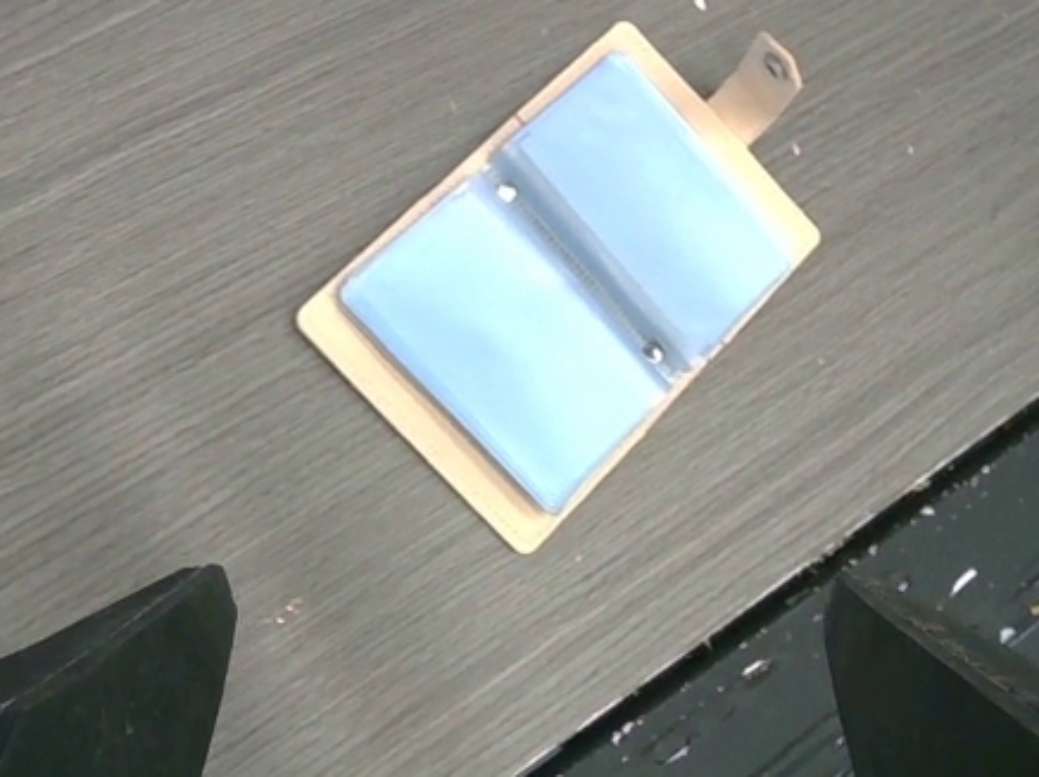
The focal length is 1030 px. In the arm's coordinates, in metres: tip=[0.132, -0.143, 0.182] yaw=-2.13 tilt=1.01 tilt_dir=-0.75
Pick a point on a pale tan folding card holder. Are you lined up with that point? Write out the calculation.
Pale tan folding card holder: pixel (731, 117)
Spot straight below the gripper: (366, 581)
Error right in the image ~ 0.123 m
Error up in the image ~ 0.160 m
Image right, in the arm's axes = (cos(yaw), sin(yaw)) = (cos(-2.13), sin(-2.13)) = (-0.531, -0.848)
Image up, in the arm's axes = (-sin(yaw), cos(yaw)) = (0.848, -0.531)
Move = error right * image right + error up * image up = 0.123 * (-0.531, -0.848) + 0.160 * (0.848, -0.531) = (0.070, -0.189) m
Goal = tip + move = (0.132, -0.143) + (0.070, -0.189) = (0.202, -0.332) m
Length of the move = sqrt(0.070**2 + (-0.189)**2) = 0.202 m
Lined up (within 0.02 m)? 0.202 >= 0.02, so no
